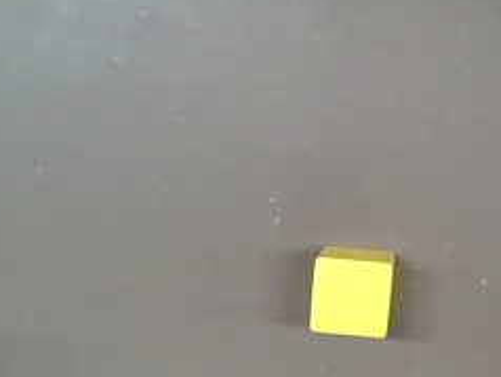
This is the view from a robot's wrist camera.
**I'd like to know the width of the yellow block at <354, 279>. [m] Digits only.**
0.050

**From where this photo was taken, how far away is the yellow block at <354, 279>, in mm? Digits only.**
522

